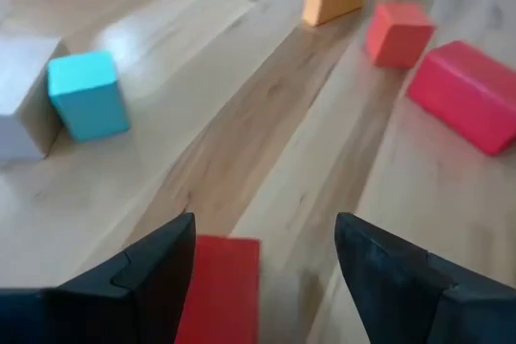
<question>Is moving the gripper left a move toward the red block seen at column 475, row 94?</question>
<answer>no</answer>
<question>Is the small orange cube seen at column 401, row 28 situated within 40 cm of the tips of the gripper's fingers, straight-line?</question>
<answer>yes</answer>
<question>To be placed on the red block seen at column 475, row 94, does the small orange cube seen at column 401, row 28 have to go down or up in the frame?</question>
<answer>down</answer>
